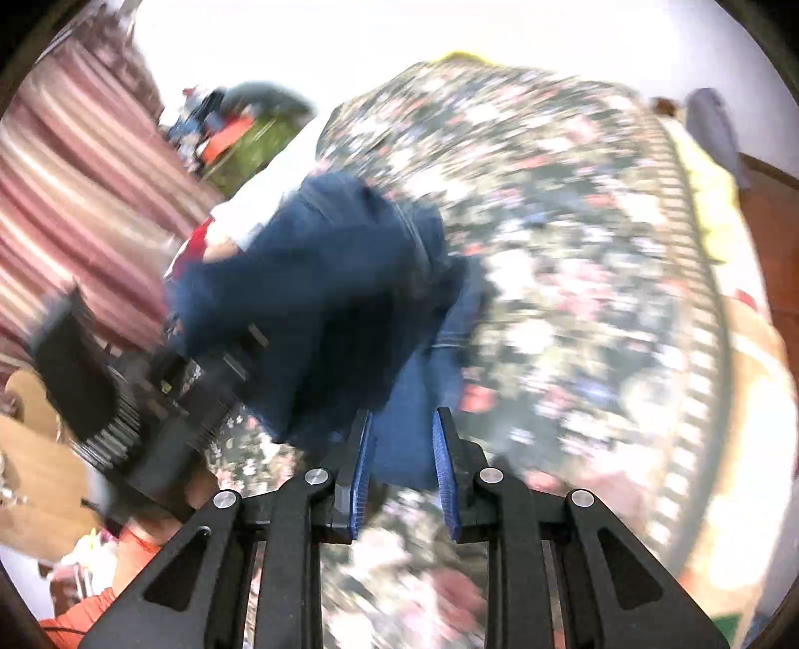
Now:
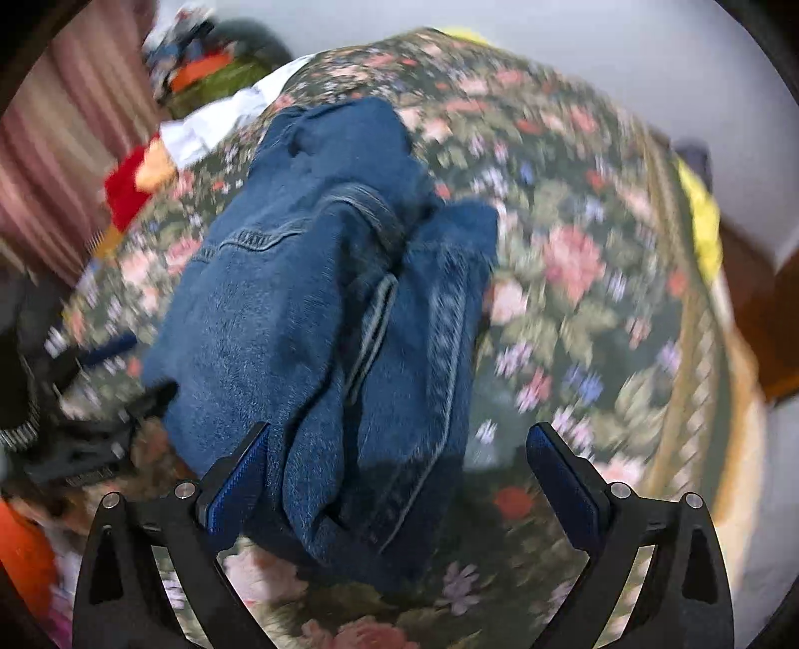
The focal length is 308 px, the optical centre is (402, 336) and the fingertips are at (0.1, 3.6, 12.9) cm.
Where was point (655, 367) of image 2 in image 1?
[657, 365]
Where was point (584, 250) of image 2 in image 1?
[591, 277]
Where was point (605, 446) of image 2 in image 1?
[615, 436]
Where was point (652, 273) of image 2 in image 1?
[656, 279]
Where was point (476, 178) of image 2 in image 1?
[496, 230]
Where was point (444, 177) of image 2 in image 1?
[469, 236]
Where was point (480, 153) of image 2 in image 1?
[497, 206]
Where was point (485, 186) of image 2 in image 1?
[504, 237]
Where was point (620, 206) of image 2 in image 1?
[623, 223]
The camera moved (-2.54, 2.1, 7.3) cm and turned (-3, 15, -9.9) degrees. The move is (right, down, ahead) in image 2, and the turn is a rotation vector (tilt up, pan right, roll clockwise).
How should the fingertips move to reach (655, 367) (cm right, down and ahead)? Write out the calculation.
Same point in image 1: (657, 365)
Lens distortion: large, but it mostly cancels out here
Without the rotation = (657, 365) rotated by (3, -15, 9.9) degrees = (537, 376)
Shift in x = 537 - 655 = -118 px
Pixels from centre = 537 - 402 = 135 px
Depth = (focal length * move right - pixels from centre * move ahead) / shift = (308 * (-2.54) - 135 * 7.3) / (-118) = (-782.32 - 985.5) / (-118) = -1767.82 / (-118) = 15.0 cm
Right of the camera: about 16.6 cm
Down from the camera: about 2.0 cm
Offset = (right, down, depth) - fingertips = (16.6, 2.0, 15.0) - (0.1, 3.6, 12.9) = (16.5, -1.6, 2.1) cm
Would the fingertips close on that exact spot? no
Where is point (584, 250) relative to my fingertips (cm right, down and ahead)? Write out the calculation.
Same point in image 1: (591, 277)
Lens distortion: large, but it mostly cancels out here
Without the rotation = (591, 277) rotated by (3, -15, 9.9) degrees = (502, 291)
Shift in x = 502 - 584 = -82 px
Pixels from centre = 502 - 402 = 100 px
Depth = (focal length * move right - pixels from centre * move ahead) / shift = (308 * (-2.54) - 100 * 7.3) / (-82) = (-782.32 - 730) / (-82) = -1512.32 / (-82) = 18.4 cm
Right of the camera: about 12.9 cm
Down from the camera: about -6.1 cm
Offset = (right, down, depth) - fingertips = (12.9, -6.1, 18.4) - (0.1, 3.6, 12.9) = (12.8, -9.7, 5.5) cm
Would the fingertips close on that exact spot? no
